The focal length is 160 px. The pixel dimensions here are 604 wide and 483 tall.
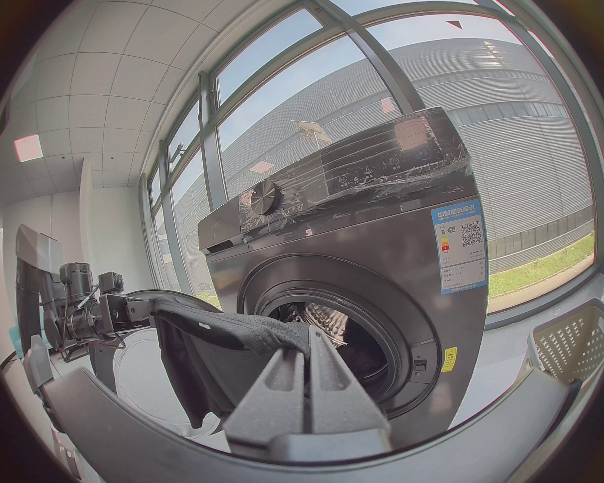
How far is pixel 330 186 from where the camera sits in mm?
212

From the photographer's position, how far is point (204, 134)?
121.4cm

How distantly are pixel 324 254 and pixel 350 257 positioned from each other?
39 mm

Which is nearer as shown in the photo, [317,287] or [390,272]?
[390,272]

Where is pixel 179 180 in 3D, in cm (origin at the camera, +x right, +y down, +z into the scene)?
(-172.1, -84.3, 187.6)

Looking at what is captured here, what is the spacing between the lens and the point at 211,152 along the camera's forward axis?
1.259 meters

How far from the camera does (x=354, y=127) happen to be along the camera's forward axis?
0.790m

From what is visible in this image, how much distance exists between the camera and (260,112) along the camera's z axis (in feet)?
3.554

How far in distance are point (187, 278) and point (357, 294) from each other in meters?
2.511

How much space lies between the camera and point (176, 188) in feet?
6.421

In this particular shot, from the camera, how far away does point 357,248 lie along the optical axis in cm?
21.5

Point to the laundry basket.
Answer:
[566, 342]

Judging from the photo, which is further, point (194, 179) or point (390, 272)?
point (194, 179)

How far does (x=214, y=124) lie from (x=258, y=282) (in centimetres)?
175.1

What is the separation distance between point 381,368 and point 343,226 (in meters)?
0.366

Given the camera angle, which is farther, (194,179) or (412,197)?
(194,179)

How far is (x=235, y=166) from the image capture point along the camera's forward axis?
128.1 centimetres

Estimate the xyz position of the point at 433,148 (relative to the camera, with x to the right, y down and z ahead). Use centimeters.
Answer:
(15.2, -10.8, 14.3)
